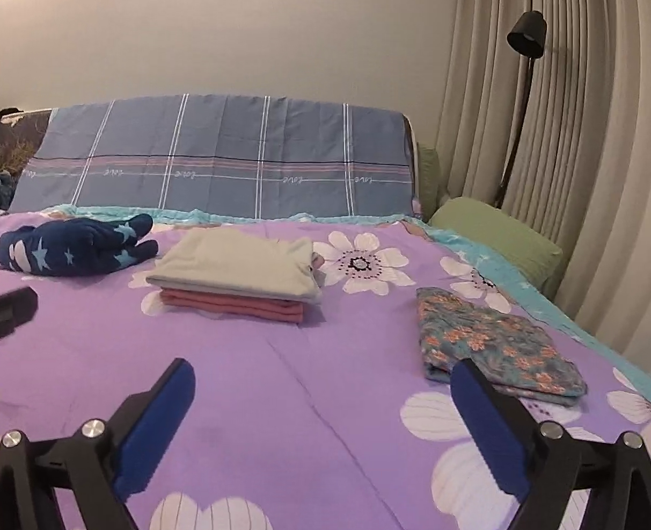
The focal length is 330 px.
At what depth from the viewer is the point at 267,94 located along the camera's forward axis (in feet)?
3.942

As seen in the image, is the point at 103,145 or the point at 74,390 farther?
the point at 103,145

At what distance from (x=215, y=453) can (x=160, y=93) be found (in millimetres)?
1336

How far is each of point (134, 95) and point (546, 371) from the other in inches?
59.33

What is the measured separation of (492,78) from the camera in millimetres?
1057

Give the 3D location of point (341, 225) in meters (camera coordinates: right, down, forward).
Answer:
(0.039, -0.100, 0.834)

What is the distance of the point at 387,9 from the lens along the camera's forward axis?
1.174m

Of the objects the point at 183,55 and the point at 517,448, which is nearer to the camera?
the point at 517,448

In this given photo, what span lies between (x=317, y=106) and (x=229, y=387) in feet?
3.727

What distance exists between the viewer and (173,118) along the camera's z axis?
0.993m

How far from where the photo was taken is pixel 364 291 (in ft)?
1.908

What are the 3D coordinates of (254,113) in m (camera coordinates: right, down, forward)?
(-0.256, -0.548, 1.085)

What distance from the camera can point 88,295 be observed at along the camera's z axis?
0.371m

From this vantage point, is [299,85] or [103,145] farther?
[299,85]

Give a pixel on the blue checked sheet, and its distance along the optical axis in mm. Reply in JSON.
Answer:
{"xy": [224, 164], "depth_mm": 1021}

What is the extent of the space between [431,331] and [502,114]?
1.134 m

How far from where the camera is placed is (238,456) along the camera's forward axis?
216 millimetres

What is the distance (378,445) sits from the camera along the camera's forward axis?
23.2 cm
